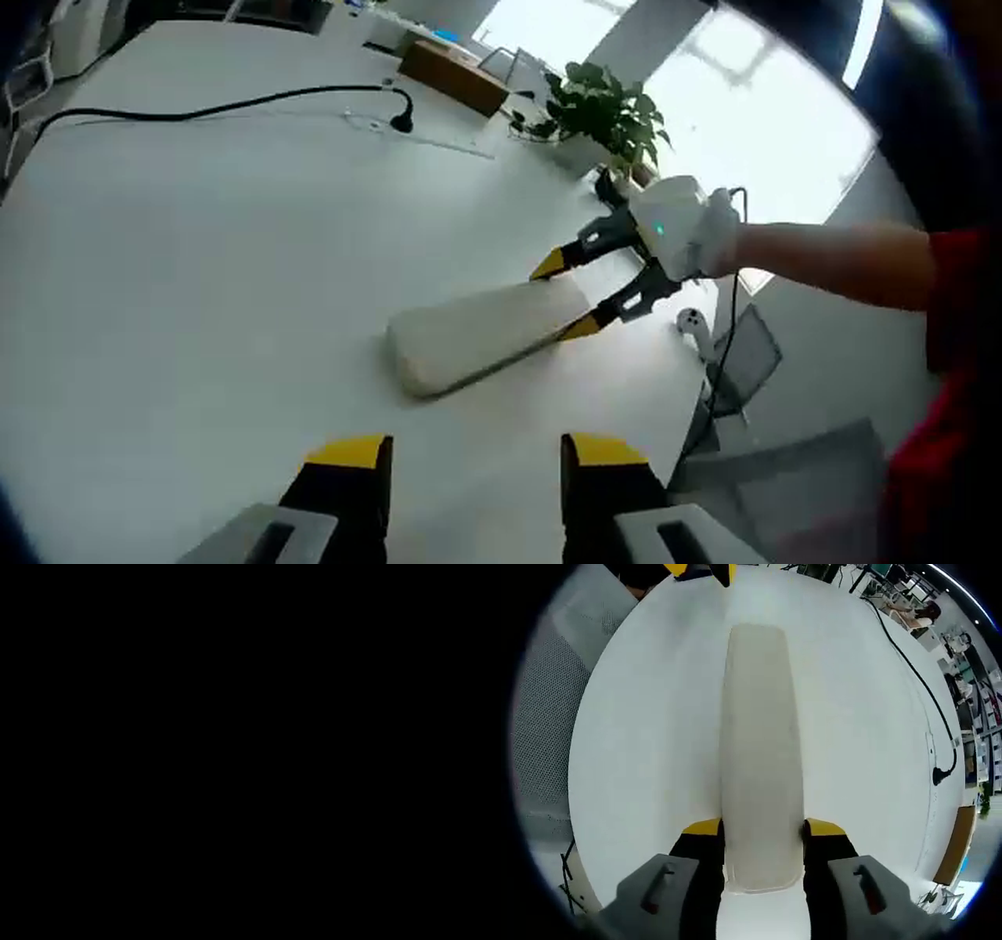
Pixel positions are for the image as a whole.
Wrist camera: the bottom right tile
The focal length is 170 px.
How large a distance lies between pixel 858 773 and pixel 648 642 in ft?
0.972

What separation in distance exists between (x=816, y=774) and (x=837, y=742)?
0.130ft

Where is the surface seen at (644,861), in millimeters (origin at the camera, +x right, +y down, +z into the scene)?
(-111, 111, 99)

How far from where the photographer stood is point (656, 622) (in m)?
0.153

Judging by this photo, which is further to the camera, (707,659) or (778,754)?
(707,659)

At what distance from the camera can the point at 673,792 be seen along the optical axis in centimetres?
12.0

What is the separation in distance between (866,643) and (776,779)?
0.961ft

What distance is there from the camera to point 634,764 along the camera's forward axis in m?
0.118

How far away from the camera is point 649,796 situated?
4.55 inches

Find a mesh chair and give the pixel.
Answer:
(540, 721)

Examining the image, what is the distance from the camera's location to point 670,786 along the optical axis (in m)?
0.121

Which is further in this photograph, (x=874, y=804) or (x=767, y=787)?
(x=874, y=804)

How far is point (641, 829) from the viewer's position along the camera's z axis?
0.107 metres

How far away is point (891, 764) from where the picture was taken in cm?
16.3

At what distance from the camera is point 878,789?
15.2cm

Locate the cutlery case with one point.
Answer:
[761,744]

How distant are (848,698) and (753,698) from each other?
0.388 ft

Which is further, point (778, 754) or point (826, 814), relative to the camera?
point (826, 814)

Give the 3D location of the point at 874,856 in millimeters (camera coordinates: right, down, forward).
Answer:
(145, 139, 136)
